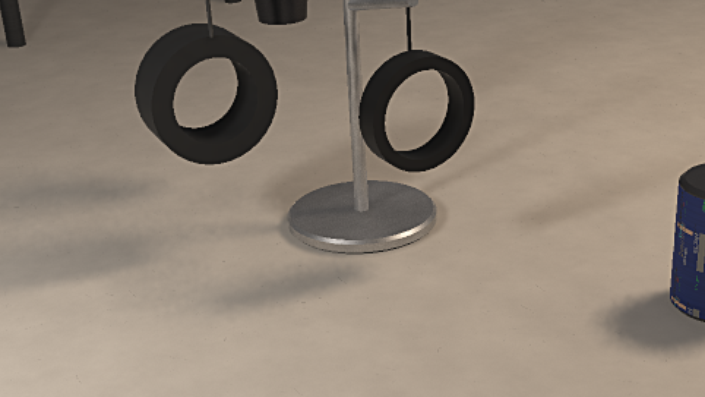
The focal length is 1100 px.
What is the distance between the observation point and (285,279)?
3.145ft

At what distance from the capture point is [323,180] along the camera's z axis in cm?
115.5

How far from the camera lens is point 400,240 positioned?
99.6cm

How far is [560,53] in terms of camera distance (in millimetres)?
1526

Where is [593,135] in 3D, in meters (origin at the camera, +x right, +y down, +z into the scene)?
(0.271, -0.071, 1.233)

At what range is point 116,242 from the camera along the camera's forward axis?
1.046 meters

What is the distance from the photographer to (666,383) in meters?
0.780

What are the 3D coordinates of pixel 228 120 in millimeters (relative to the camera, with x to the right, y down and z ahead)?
(-111, -70, 991)

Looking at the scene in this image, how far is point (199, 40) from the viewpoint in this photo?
91.7cm

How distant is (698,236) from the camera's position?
2.711 ft

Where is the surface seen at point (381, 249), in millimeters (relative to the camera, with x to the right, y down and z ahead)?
(26, 46, 992)

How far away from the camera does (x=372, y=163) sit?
1.193 metres
